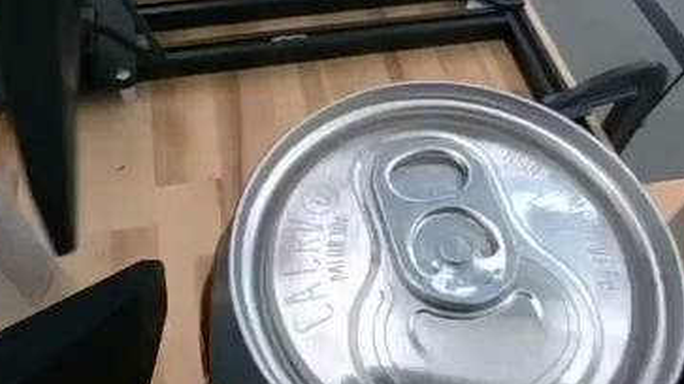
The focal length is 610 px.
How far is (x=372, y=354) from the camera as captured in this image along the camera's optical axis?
72mm

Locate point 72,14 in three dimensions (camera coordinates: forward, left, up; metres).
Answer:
(0.114, 0.052, 0.034)

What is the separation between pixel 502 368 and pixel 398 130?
36 millimetres

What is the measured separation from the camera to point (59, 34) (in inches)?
4.25

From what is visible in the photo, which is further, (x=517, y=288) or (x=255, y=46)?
(x=255, y=46)

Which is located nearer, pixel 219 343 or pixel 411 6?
pixel 219 343

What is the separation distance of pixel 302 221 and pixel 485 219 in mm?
24

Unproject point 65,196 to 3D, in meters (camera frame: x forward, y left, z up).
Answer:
(0.115, 0.053, -0.001)

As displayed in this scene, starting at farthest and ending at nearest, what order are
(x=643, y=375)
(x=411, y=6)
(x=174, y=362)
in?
(x=411, y=6) > (x=174, y=362) > (x=643, y=375)

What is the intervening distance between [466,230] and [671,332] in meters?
0.027

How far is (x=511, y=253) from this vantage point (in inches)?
3.08

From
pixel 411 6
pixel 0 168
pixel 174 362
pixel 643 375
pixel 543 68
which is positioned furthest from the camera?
pixel 411 6

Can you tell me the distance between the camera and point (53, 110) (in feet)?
0.363

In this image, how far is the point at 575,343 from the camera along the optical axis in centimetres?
7.4

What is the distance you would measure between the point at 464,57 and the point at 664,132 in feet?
4.394

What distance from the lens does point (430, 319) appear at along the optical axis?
0.074m

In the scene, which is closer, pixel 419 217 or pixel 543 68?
pixel 419 217

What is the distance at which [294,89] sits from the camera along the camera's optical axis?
1.555 ft

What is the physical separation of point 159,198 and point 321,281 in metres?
0.358

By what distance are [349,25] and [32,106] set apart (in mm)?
413

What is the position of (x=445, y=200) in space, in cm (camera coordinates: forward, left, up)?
(8.2, -1.4, -0.1)

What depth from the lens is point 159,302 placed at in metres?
0.103

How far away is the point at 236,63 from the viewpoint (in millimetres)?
478
